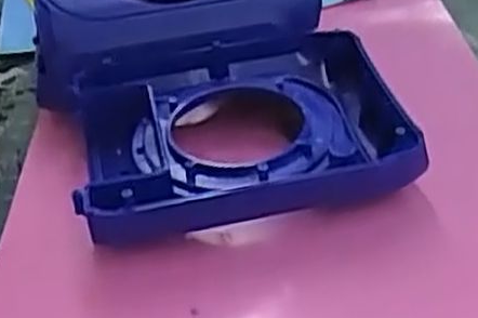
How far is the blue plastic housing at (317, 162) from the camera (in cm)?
60.2
